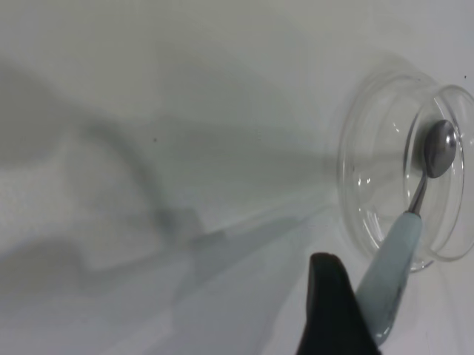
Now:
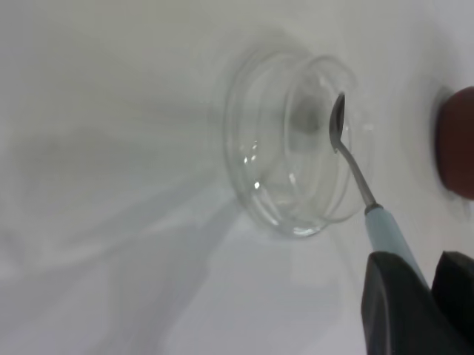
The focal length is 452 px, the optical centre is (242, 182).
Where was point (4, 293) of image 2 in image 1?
[151, 255]
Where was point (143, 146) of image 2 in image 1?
[273, 126]
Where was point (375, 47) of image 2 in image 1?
out of view
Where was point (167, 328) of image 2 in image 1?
[283, 307]
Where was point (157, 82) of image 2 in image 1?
[289, 64]
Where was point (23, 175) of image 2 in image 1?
[173, 146]
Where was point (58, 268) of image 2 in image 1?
[195, 237]
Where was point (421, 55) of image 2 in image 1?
out of view
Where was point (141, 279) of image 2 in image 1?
[263, 256]
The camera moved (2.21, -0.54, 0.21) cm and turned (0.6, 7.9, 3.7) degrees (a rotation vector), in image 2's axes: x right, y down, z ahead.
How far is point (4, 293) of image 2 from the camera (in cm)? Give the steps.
Match in image 1: (151, 255)
Lens distortion: small
With the camera's turn undone = (151, 255) rotated by (-0.6, -7.9, -3.7) degrees = (89, 271)
Parallax in x = 89 - 4 = 85 px
Pixels from centre = 89 - 242 = -153 px
Depth = (focal length × move right - pixels from centre × move ahead) / parallax = (452 × 2.21 - (-153) × 0.21) / 85 = (998.92 - (-32.13)) / 85 = 1031.05 / 85 = 12.1 cm
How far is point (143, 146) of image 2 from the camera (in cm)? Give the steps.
Match in image 1: (273, 126)
Lens distortion: small
With the camera's turn undone = (273, 126) rotated by (-0.6, -7.9, -3.7) degrees = (207, 131)
Parallax in x = 207 - 143 = 64 px
Pixels from centre = 207 - 242 = -35 px
Depth = (focal length × move right - pixels from centre × move ahead) / parallax = (452 × 2.21 - (-35) × 0.21) / 64 = (998.92 - (-7.35)) / 64 = 1006.27 / 64 = 15.7 cm
